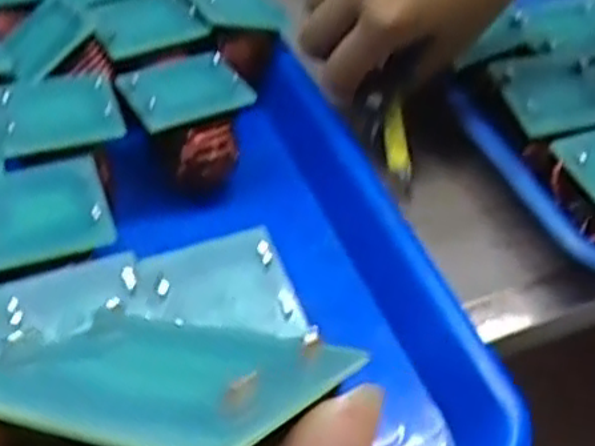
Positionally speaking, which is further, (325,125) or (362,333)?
(325,125)

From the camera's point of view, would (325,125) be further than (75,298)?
Yes

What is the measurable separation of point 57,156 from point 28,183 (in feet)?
0.063

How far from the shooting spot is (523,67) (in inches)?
14.88

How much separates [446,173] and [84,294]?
0.193 meters

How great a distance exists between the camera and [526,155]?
1.199ft

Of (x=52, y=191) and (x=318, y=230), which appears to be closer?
(x=52, y=191)

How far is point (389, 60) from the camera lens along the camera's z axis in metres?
0.357

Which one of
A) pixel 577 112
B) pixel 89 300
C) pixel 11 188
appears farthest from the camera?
pixel 577 112

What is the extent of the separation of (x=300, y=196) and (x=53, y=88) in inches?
4.61

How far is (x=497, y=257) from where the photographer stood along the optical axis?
36.9cm

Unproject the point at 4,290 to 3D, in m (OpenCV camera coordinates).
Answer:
(-0.095, 0.022, 0.261)

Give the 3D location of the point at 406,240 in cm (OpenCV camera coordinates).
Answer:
(4.4, 0.7, 32.3)

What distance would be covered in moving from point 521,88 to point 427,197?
66mm

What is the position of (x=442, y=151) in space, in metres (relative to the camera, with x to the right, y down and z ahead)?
(0.069, -0.034, 0.384)

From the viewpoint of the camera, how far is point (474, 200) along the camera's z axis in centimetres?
37.8

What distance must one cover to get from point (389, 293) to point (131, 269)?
107 mm

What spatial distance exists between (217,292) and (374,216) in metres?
0.090

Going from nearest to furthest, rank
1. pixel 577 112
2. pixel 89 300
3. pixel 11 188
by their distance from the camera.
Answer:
pixel 89 300, pixel 11 188, pixel 577 112

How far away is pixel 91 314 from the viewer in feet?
0.872

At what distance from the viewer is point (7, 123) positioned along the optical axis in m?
0.317

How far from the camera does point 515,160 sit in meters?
0.366

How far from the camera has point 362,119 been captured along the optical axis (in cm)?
37.3
